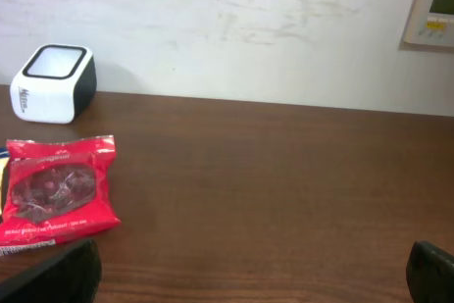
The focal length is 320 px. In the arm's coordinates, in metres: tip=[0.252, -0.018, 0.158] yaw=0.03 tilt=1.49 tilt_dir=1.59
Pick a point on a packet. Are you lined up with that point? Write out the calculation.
Packet: at (57, 210)
Going straight down, the gripper lands: below the picture
Error right in the picture: about -0.169 m
Error up in the picture: about 0.156 m
Picture right, in the arm's axes = (cos(yaw), sin(yaw)) = (cos(0.03), sin(0.03)) = (1.000, 0.030)
Picture up, in the arm's axes = (-sin(yaw), cos(yaw)) = (-0.030, 1.000)
Move = error right * picture right + error up * picture up = -0.169 * (1.000, 0.030) + 0.156 * (-0.030, 1.000) = (-0.174, 0.151) m
New position = tip + move = (0.252, -0.018) + (-0.174, 0.151) = (0.078, 0.133) m
Length of the move = sqrt((-0.174)^2 + 0.151^2) = 0.230 m
Lined up (within 0.02 m)? 0.230 >= 0.02, so no
